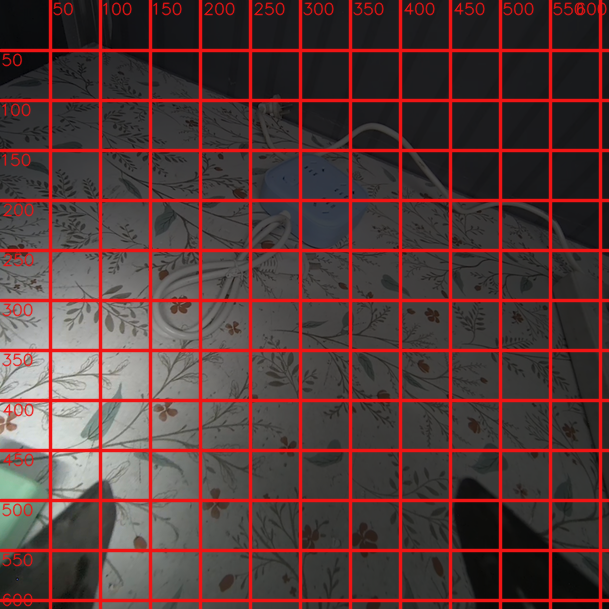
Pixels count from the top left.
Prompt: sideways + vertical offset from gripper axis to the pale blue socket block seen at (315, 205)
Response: Right: 3.5 centimetres; up: 1.8 centimetres.

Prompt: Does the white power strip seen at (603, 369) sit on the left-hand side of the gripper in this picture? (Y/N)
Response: N.

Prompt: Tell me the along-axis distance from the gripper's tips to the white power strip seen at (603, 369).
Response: Approximately 18.6 centimetres.

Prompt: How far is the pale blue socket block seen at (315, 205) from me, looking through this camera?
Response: Approximately 33.8 centimetres.

